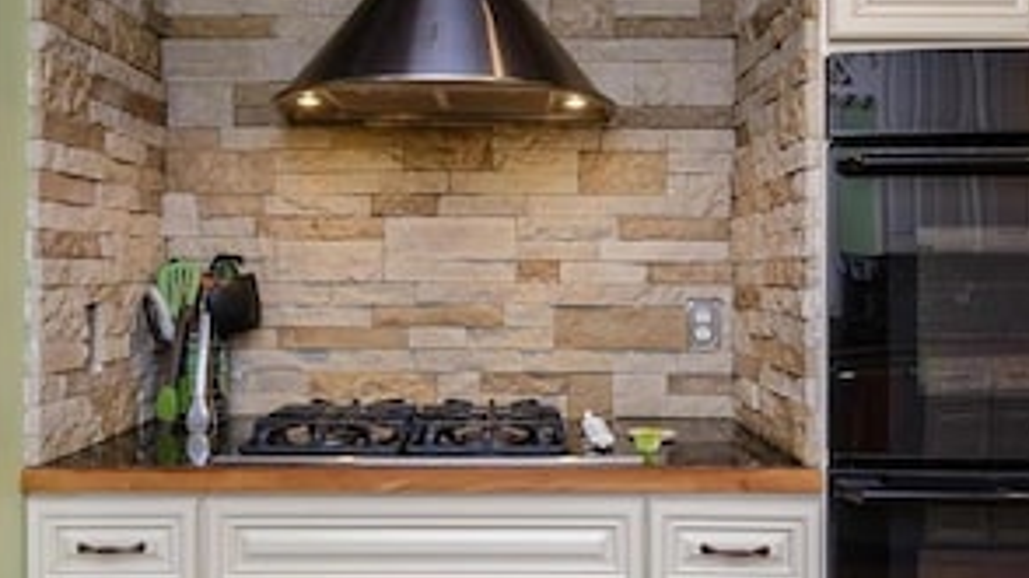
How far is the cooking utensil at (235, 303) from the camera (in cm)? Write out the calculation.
Opposite edges: (227, 255), (234, 338)
Actual span ~ 18.9 cm
Span in pixels = sqrt((234 - 227)**2 + (338 - 255)**2) = 83 px
Focal length ~ 1230 px
Distance = focal length * actual span / span in pixels = 1230 * 18.9 / 83 = 280.1 cm
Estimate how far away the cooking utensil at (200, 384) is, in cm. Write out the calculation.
Opposite edges: (200, 300), (199, 467)
Actual span ~ 31.5 cm
Span in pixels = sqrt((200 - 199)**2 + (467 - 300)**2) = 167 px
Distance = focal length * actual span / span in pixels = 1230 * 31.5 / 167 = 232.0 cm
